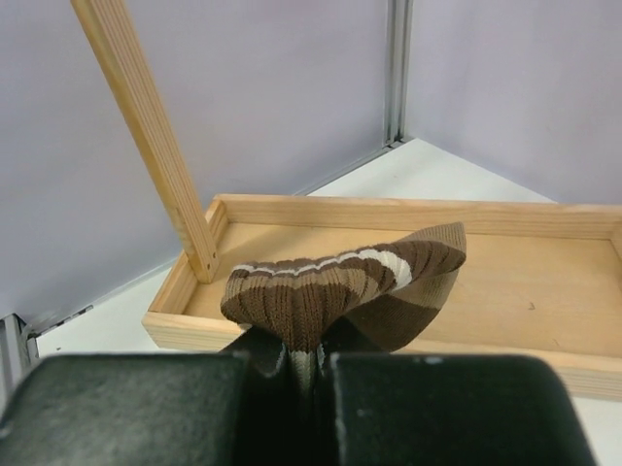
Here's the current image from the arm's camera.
Identify the one closer to the camera: the spot at pixel x=189, y=132 or the spot at pixel x=337, y=122.
the spot at pixel x=189, y=132

Is the spot at pixel x=509, y=61 farther from the camera than the spot at pixel x=44, y=36, or is it the other way around?
the spot at pixel x=509, y=61

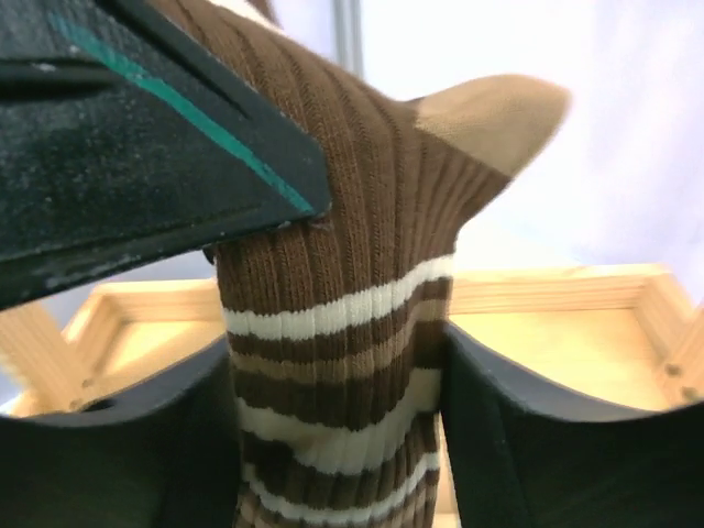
Identify the one closer to the camera: the spot at pixel x=260, y=151 or the spot at pixel x=166, y=323.
the spot at pixel x=260, y=151

Is the spot at pixel x=679, y=95 farther from the camera than the spot at pixel x=446, y=400, or is it the other way around?
the spot at pixel x=679, y=95

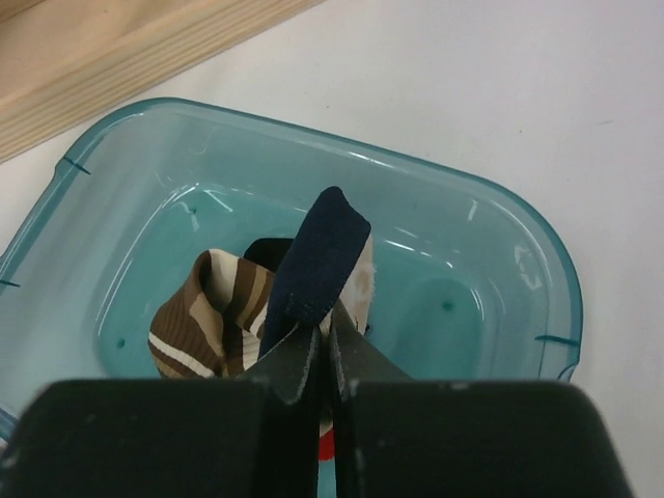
Identify the one closer to the camera: the spot at pixel x=233, y=182 or the spot at pixel x=448, y=194.
the spot at pixel x=448, y=194

Is the spot at pixel x=217, y=201 farther from the camera than the spot at pixel x=602, y=390, or is it the other way around?
the spot at pixel x=217, y=201

